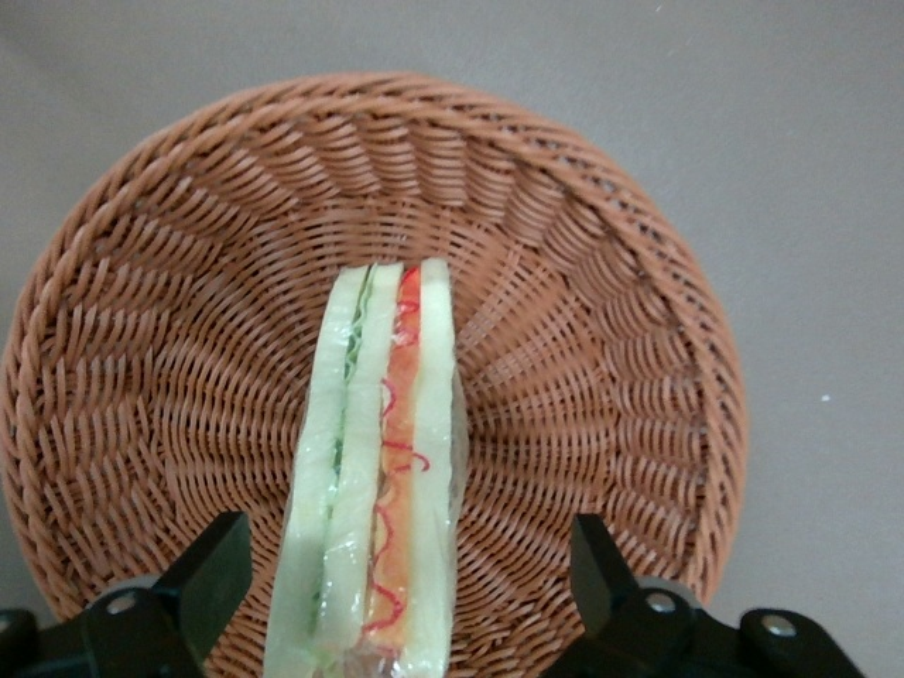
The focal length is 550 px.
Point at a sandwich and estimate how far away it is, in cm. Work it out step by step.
Position in the image: (377, 466)
Edge pixels: (294, 462), (465, 479)
Span in pixels = √((465 - 294)² + (479 - 462)²) = 172 px
Actual span ≈ 5.7 cm
Distance from the camera = focal length · actual span / span in pixels = 550 · 5.7 / 172 = 18.2 cm
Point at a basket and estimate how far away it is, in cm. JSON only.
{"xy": [593, 326], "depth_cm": 24.6}
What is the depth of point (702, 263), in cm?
25.2
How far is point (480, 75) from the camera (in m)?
0.240
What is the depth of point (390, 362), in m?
0.187
